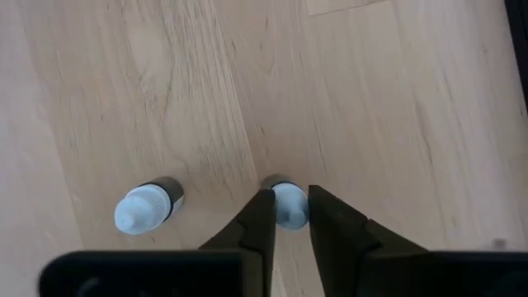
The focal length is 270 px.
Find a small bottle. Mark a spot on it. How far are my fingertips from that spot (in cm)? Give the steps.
Where the fingertips would meet: pixel (291, 195), depth ≈ 10.9 cm
Small bottle: pixel (151, 202), depth ≈ 9.5 cm
Forward = object depth - fingertip depth = 9.5 - 10.9 = -1.4 cm
Right of the fingertips ≈ -5.2 cm
Down from the fingertips ≈ 0.0 cm
Straight-line distance = √(forward² + right² + down²) = √((-1.4)² + (-5.2)² + 0.0²) = 5.4 cm
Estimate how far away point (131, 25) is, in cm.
12.8
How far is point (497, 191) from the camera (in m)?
0.137
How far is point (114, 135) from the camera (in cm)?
12.8
